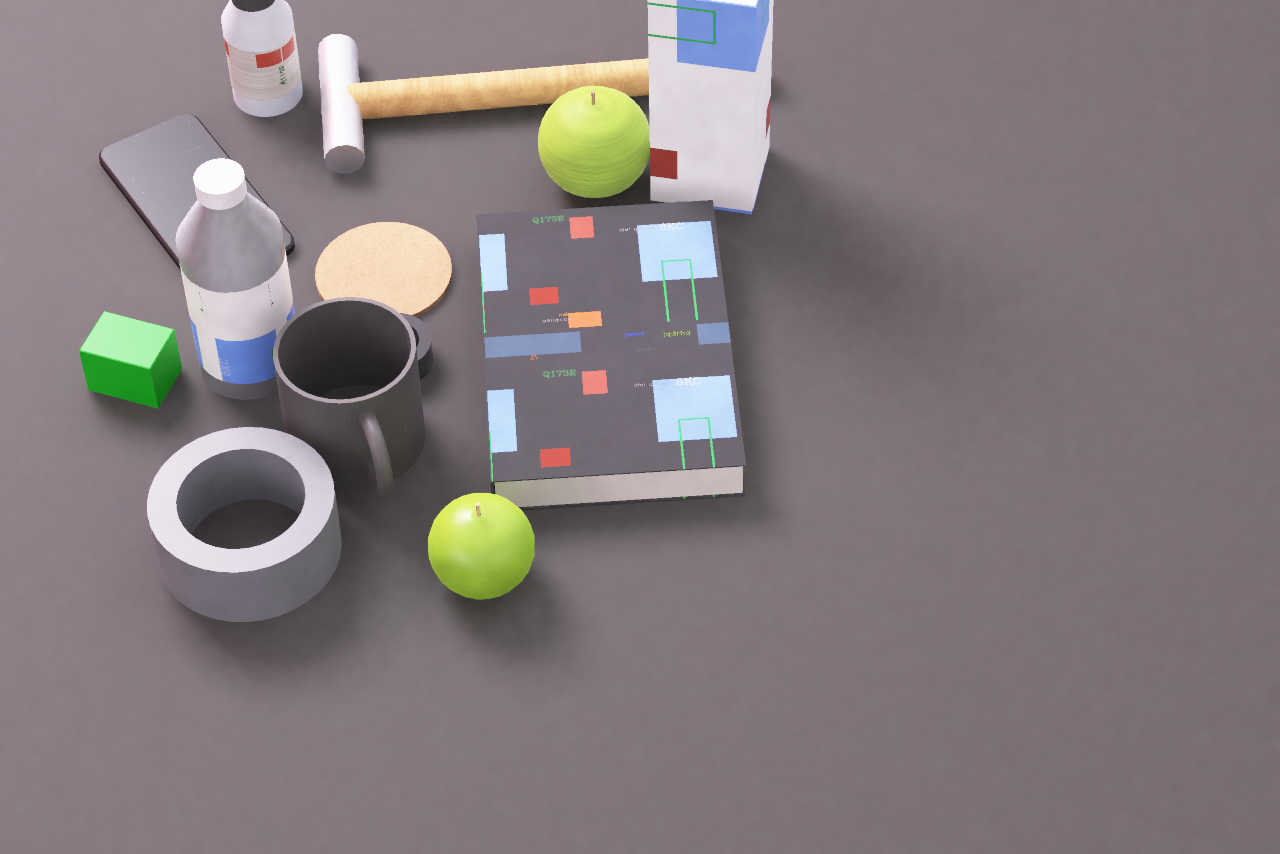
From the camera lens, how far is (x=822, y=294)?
189.7 centimetres

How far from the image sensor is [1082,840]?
5.340ft

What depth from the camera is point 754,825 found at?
163.7 centimetres

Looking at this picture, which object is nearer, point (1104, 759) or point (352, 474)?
point (1104, 759)

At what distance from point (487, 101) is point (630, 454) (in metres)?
0.341

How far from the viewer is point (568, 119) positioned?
1.912 meters

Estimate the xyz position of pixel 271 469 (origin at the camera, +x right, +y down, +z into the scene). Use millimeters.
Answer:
(-221, 26, 1767)

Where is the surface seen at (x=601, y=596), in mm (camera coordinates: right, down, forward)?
(-23, 100, 1742)

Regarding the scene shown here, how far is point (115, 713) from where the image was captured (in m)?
1.692

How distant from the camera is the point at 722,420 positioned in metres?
1.790

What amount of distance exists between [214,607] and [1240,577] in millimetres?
606

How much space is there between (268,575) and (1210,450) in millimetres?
580

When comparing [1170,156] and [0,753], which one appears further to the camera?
[1170,156]

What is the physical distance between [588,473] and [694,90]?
0.891ft

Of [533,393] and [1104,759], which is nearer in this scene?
[1104,759]

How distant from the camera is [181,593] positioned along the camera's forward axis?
1733 millimetres

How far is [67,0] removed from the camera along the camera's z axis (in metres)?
2.092
